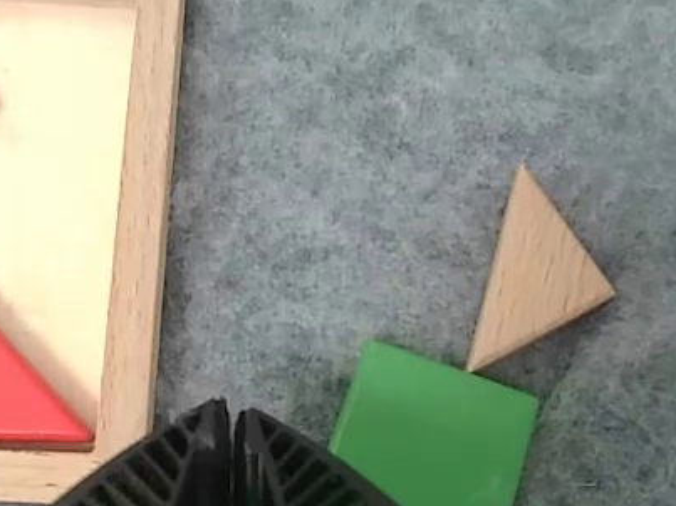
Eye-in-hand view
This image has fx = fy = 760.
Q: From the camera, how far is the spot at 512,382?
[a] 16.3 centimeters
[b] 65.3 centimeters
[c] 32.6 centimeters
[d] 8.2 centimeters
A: [a]
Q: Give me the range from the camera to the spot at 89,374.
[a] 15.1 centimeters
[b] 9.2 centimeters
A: [a]
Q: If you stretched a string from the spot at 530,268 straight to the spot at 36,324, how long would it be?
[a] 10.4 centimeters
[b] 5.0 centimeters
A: [a]
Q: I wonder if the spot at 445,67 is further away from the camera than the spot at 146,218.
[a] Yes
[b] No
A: [a]
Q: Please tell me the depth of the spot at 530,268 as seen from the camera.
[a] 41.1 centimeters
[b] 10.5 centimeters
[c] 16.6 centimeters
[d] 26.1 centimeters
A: [c]
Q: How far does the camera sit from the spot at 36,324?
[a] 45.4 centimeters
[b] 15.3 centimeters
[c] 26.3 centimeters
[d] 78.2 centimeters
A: [b]
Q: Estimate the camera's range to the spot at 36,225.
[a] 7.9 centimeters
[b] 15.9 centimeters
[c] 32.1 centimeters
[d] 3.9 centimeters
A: [b]
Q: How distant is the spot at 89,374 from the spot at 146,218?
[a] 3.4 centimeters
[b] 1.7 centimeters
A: [a]
